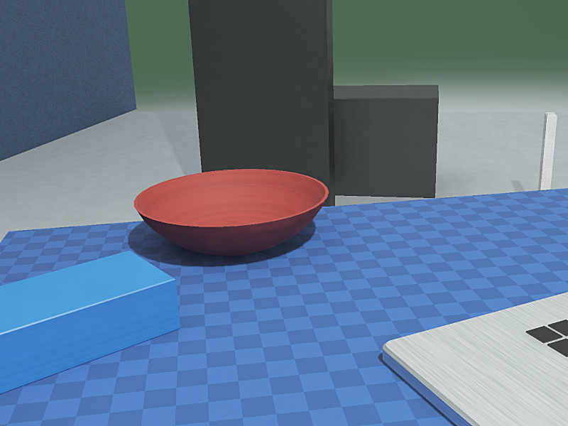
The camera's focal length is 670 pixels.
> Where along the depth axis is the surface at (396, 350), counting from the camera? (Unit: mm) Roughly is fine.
Approximately 425 mm
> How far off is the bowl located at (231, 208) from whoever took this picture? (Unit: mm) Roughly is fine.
Approximately 714 mm
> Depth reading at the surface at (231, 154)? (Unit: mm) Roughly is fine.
Approximately 2658 mm
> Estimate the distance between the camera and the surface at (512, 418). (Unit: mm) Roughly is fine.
Approximately 355 mm
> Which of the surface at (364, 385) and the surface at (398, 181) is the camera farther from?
The surface at (398, 181)
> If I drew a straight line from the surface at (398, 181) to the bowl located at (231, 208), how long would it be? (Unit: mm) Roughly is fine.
Approximately 2294 mm
